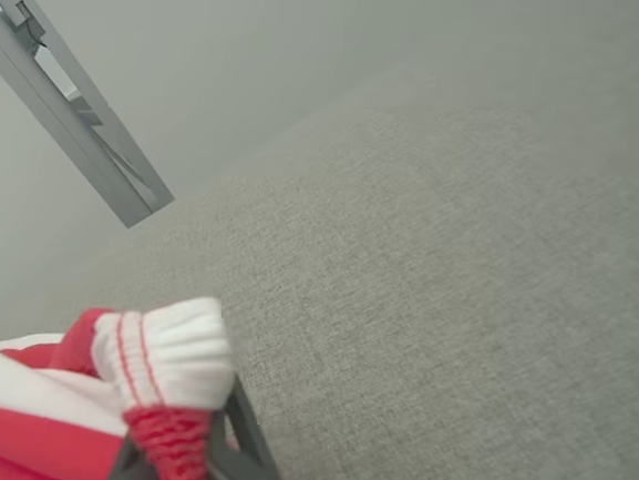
### The point at (x=443, y=202) or the point at (x=93, y=197), farther from camera?
The point at (x=93, y=197)

### Depth reading at the point at (x=420, y=2) in centimetres?
Approximately 60.7 centimeters

### what is distance of the point at (x=528, y=459) to the camera
(Unit: centimetres)
Approximately 12.5 centimeters

### From where this photo was taken, how far away is the point at (x=411, y=268) in centimetres?
Approximately 18.9 centimeters

